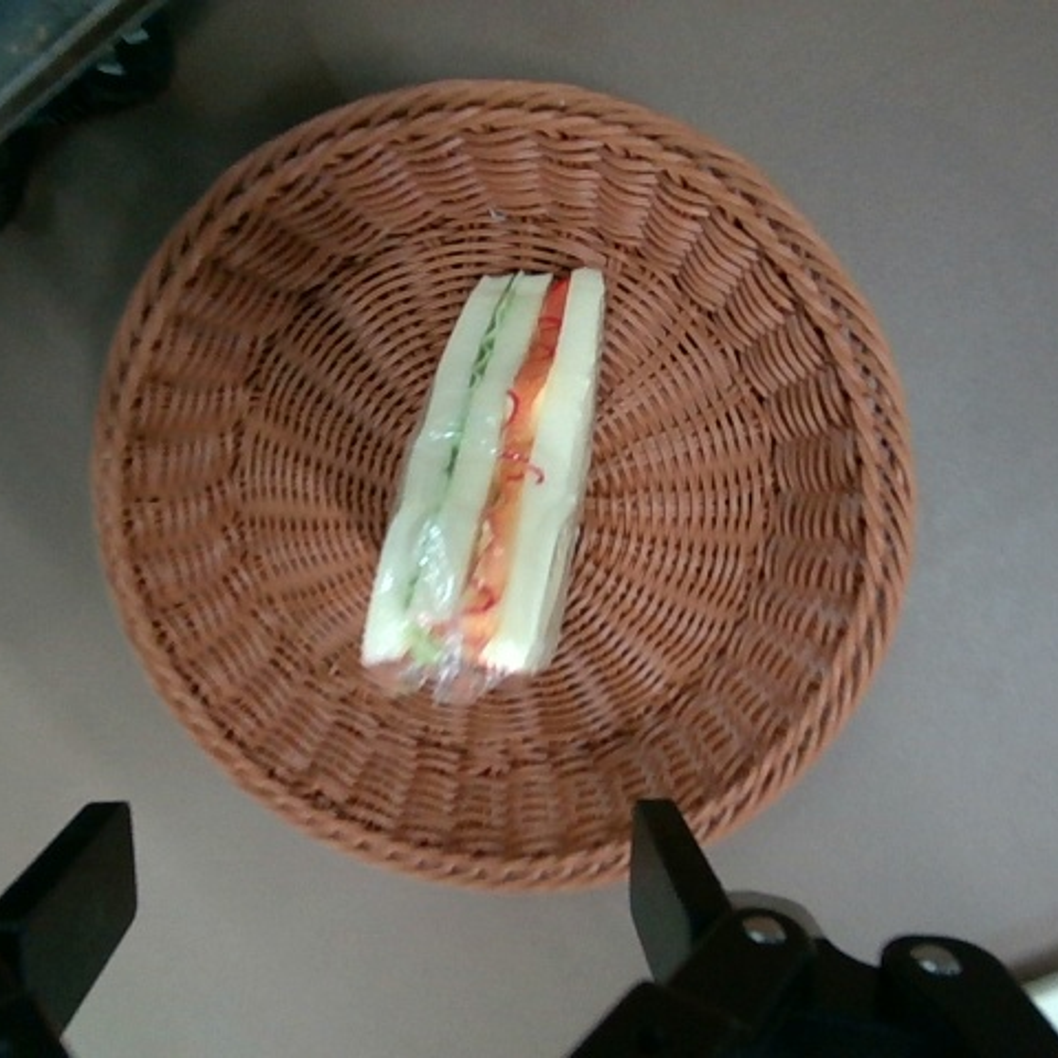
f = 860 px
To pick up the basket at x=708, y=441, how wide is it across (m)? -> 0.288 m
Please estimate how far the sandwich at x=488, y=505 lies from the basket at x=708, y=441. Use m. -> 0.111 m
